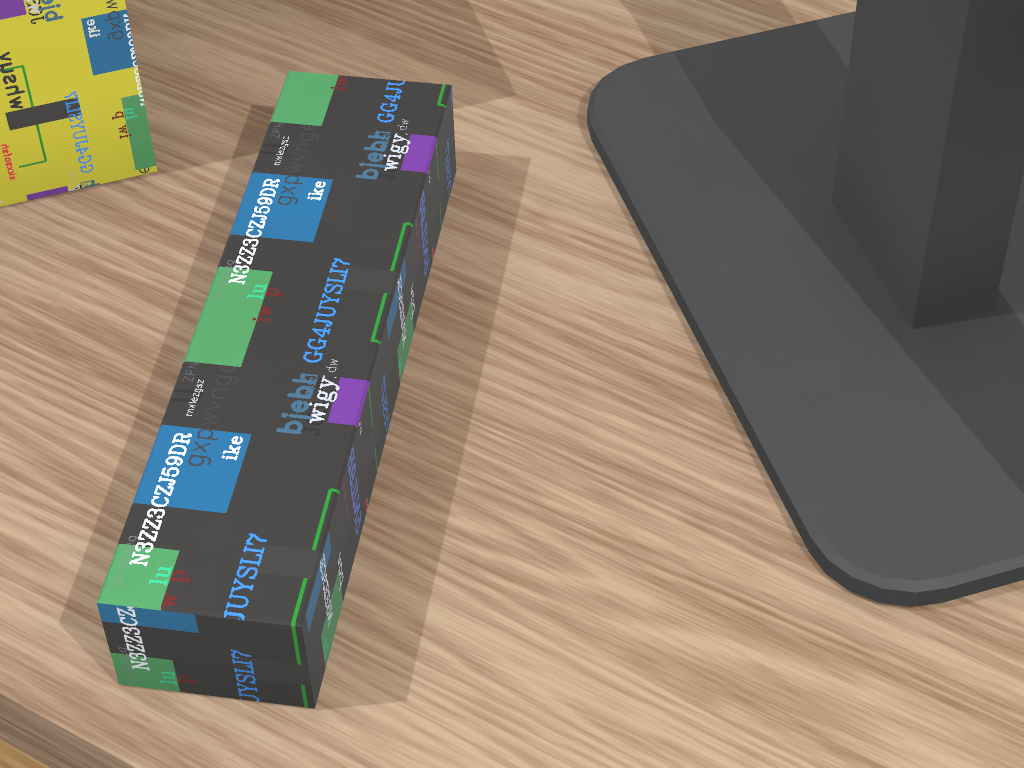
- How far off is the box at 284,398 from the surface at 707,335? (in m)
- 0.123m
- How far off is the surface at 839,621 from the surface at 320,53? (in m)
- 0.271m
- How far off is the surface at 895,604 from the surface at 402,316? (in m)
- 0.154m
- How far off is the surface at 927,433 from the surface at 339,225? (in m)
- 0.168m
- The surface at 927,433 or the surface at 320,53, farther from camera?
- the surface at 320,53
